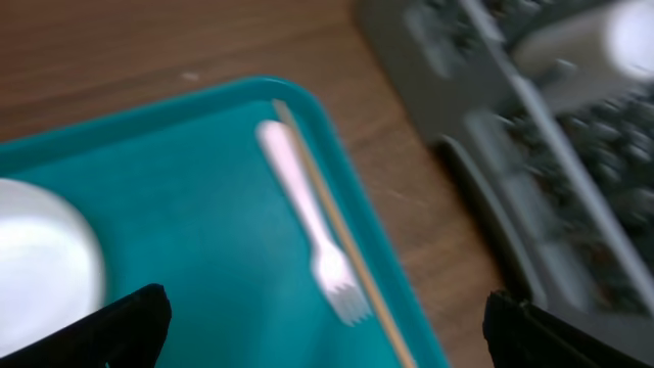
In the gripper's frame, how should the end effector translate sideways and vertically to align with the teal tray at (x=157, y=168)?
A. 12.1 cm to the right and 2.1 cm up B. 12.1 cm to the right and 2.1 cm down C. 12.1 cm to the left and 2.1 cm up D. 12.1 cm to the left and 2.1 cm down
D
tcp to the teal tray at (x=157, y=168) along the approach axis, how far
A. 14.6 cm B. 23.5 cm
A
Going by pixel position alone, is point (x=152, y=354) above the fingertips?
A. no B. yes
A
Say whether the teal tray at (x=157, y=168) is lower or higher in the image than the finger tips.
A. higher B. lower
A
